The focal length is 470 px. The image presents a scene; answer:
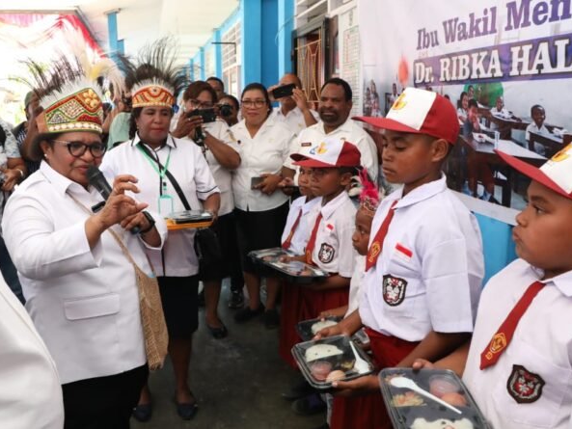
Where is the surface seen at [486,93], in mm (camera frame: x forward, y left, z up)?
(2252, -934, 563)

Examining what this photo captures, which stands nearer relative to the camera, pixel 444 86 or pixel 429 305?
pixel 429 305

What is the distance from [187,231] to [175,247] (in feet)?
0.36

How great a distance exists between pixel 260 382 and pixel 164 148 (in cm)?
154

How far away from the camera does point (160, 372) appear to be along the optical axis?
299 cm

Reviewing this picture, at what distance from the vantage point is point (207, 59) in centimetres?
1540

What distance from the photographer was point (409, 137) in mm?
1719

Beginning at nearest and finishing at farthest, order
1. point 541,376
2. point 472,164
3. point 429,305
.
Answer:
point 541,376 < point 429,305 < point 472,164

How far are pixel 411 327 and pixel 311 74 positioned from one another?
4.41m

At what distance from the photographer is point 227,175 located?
366 centimetres

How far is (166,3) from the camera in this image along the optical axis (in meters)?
8.49

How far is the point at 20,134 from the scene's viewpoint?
3.67 meters

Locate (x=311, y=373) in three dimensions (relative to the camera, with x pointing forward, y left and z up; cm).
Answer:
(155, -8, -52)

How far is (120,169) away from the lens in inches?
95.4

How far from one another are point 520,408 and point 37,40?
2.44m

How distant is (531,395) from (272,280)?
8.37 ft

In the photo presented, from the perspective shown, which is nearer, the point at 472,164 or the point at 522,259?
the point at 522,259

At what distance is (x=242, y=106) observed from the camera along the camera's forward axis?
3.89m

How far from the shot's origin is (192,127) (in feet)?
10.2

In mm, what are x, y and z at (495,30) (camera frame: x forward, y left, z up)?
(2136, -923, 815)

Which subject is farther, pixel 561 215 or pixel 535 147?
pixel 535 147

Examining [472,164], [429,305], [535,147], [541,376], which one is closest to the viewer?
[541,376]

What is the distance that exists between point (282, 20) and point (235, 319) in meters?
4.65
